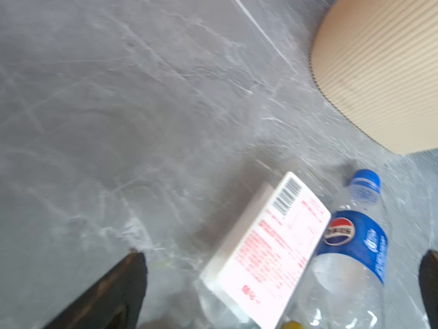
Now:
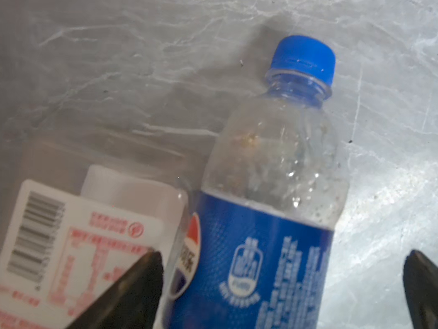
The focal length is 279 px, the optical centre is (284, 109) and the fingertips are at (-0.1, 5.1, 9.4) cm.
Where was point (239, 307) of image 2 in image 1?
[372, 251]
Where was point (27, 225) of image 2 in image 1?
[285, 189]
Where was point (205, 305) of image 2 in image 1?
[360, 246]
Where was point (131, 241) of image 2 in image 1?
[319, 216]
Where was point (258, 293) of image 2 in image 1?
[376, 249]
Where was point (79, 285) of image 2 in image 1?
[299, 224]
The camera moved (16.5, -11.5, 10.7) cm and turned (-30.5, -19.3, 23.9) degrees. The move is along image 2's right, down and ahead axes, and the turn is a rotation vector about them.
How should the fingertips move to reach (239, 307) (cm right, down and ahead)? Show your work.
In image 1: (372, 251)
Lens distortion: small
With the camera's turn undone = (372, 251) rotated by (30.5, 19.3, -23.9) degrees = (505, 33)
Shift in y = 33 - 307 = -274 px
Pixels from centre = 33 - 109 = -76 px
Depth = (focal length * move down - pixels from centre * move ahead) / shift = (279 * (-11.5) - (-76) * 10.7) / (-274) = (-3208.5 - (-813.2)) / (-274) = -2395.3 / (-274) = 8.7 cm
Right of the camera: about -1.4 cm
Down from the camera: about 5.8 cm
Offset = (right, down, depth) - fingertips = (-1.4, 5.8, 8.7) - (-0.1, 5.1, 9.4) = (-1.3, 0.7, -0.7) cm
Between the fingers? yes
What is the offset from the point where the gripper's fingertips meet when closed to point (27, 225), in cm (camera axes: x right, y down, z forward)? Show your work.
In image 1: (285, 189)
Lens distortion: small
With the camera's turn undone = (285, 189) rotated by (30.5, 19.3, -23.9) degrees = (385, 11)
Shift in x = 385 - 27 = 358 px
Pixels from centre = 385 - 284 = 101 px
Depth = (focal length * move right - pixels from centre * move ahead) / shift = (279 * 16.5 - 101 * 10.7) / 358 = (4603.5 - 1080.7) / 358 = 3522.8 / 358 = 9.8 cm
Right of the camera: about -9.1 cm
Down from the camera: about 3.8 cm
Offset = (right, down, depth) - fingertips = (-9.1, 3.8, 9.8) - (-0.1, 5.1, 9.4) = (-9.0, -1.3, 0.4) cm
Between the fingers? no
